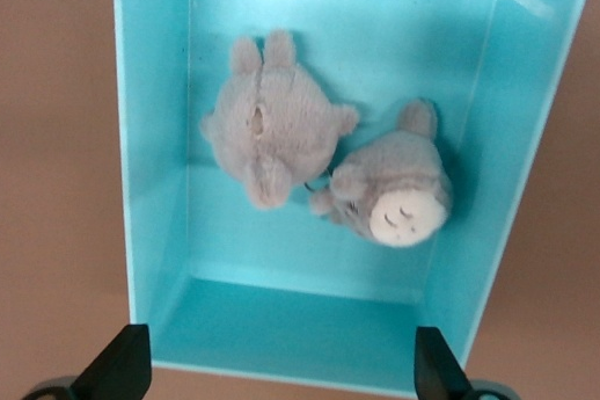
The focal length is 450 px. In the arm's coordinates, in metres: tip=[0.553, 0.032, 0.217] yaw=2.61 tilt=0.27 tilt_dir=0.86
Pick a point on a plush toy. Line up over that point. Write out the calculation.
Plush toy: pixel (275, 128)
Going straight down, the gripper lands at: (307, 186)
Gap right in the image ≈ -0.018 m
Gap up in the image ≈ 0.047 m
Image right, in the arm's axes = (cos(yaw), sin(yaw)) = (cos(2.61), sin(2.61)) = (-0.862, 0.507)
Image up, in the arm's axes = (-sin(yaw), cos(yaw)) = (-0.507, -0.862)
Move = gap right * image right + gap up * image up = -0.018 * (-0.862, 0.507) + 0.047 * (-0.507, -0.862) = (-0.008, -0.050) m
New position = tip + move = (0.553, 0.032) + (-0.008, -0.050) = (0.545, -0.018) m
Distance to move = sqrt((-0.008)^2 + (-0.050)^2) = 0.051 m
Lined up before moving (within 0.02 m)? 0.051 >= 0.02, so no
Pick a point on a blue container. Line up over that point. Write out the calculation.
Blue container: pixel (447, 2)
Going straight down, the gripper lands at: (307, 186)
Gap right in the image ≈ 0.101 m
Gap up in the image ≈ 0.122 m
Image right, in the arm's axes = (cos(yaw), sin(yaw)) = (cos(2.61), sin(2.61)) = (-0.862, 0.507)
Image up, in the arm's axes = (-sin(yaw), cos(yaw)) = (-0.507, -0.862)
Move = gap right * image right + gap up * image up = 0.101 * (-0.862, 0.507) + 0.122 * (-0.507, -0.862) = (-0.149, -0.054) m
New position = tip + move = (0.553, 0.032) + (-0.149, -0.054) = (0.404, -0.022) m
Distance to move = sqrt((-0.149)^2 + (-0.054)^2) = 0.158 m
Lined up before moving (within 0.02 m)? 0.158 >= 0.02, so no
